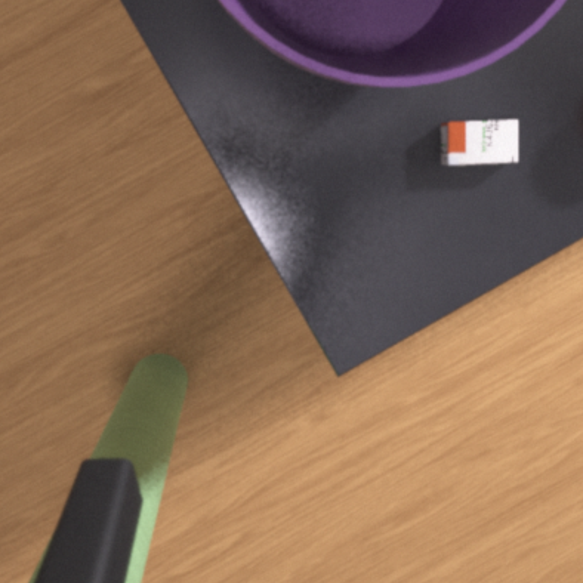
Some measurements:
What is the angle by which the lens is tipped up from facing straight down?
11 degrees
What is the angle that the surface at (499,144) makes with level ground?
0 degrees
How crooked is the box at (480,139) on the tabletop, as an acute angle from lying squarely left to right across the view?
3 degrees
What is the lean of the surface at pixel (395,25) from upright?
90 degrees
